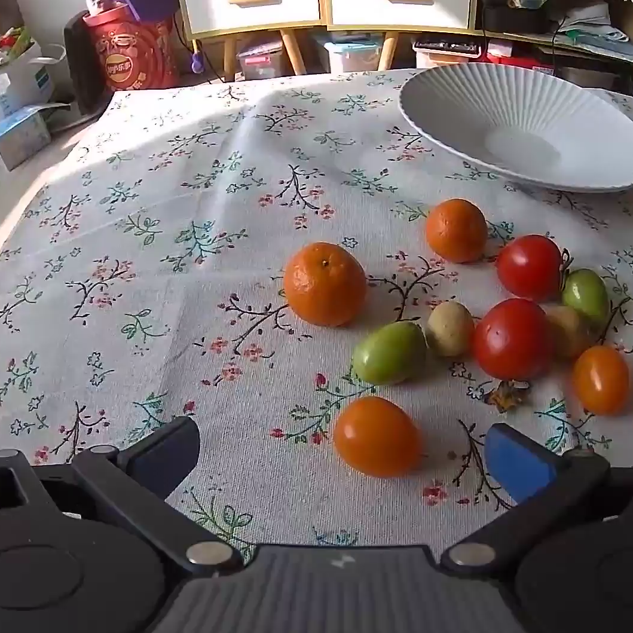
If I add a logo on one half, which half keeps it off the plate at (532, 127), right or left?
Left.
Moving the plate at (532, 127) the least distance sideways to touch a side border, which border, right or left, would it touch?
Right.
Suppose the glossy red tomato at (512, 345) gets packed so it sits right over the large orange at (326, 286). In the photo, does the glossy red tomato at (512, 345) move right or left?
Left.
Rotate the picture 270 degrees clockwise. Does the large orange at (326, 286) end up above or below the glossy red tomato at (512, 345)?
Below.
